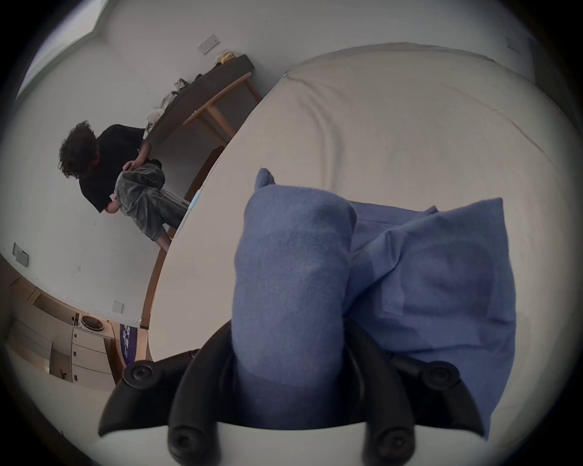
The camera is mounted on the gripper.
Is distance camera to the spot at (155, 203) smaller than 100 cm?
Yes
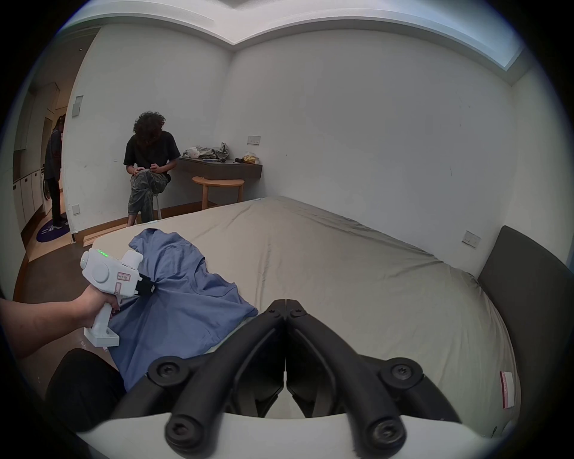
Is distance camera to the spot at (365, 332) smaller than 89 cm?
Yes
